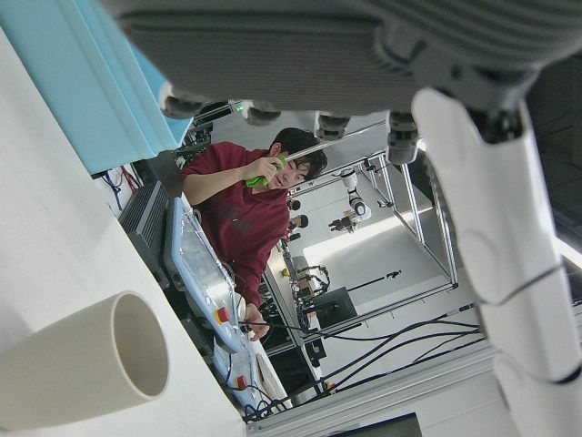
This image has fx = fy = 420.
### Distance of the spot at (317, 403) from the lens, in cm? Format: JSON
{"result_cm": 79.4}

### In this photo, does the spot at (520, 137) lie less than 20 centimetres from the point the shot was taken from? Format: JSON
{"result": true}

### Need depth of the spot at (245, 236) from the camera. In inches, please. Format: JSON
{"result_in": 67.4}

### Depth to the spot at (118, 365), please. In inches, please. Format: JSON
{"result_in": 10.1}

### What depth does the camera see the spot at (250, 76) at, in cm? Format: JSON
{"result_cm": 8.5}

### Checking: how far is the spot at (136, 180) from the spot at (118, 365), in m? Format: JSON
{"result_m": 0.735}

